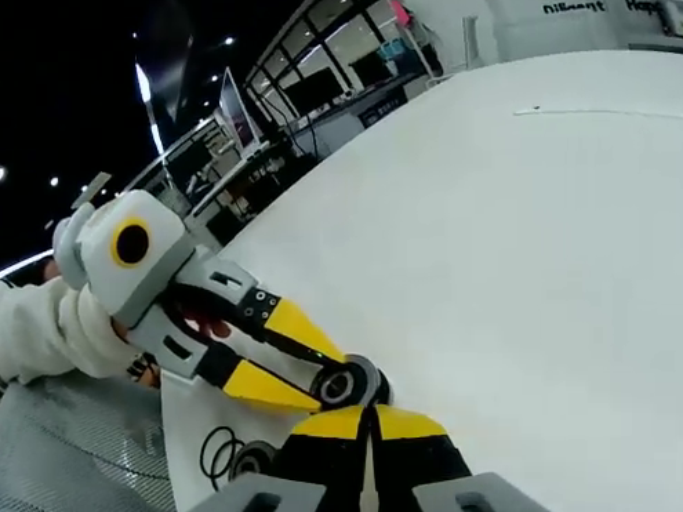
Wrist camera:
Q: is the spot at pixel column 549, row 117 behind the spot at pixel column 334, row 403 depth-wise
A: yes
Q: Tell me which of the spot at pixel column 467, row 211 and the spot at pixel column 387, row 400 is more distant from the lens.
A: spot at pixel column 467, row 211
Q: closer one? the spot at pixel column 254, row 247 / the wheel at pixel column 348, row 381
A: wheel at pixel column 348, row 381
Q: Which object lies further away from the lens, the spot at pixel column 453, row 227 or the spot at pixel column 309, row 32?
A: spot at pixel column 309, row 32
